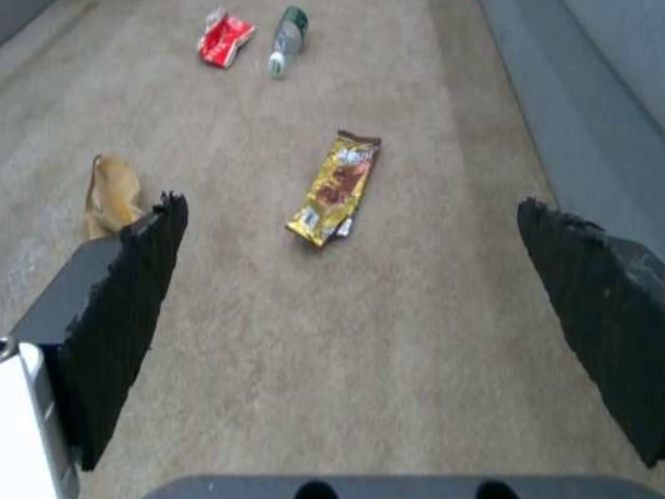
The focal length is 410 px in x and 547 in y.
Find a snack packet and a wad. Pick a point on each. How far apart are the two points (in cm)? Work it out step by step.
Snack packet: at (335, 187), depth ≈ 60.4 cm
Wad: at (111, 192), depth ≈ 57.4 cm
Gap across the image ≈ 31.7 cm
Depth gap = 60.4 - 57.4 = 3.0 cm
Distance = √(gap across the image² + depth gap²) = √(31.7² + 3.0²) = 31.8 cm
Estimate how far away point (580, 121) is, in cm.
48.5
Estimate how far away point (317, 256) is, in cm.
53.6
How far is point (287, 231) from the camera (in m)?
0.57
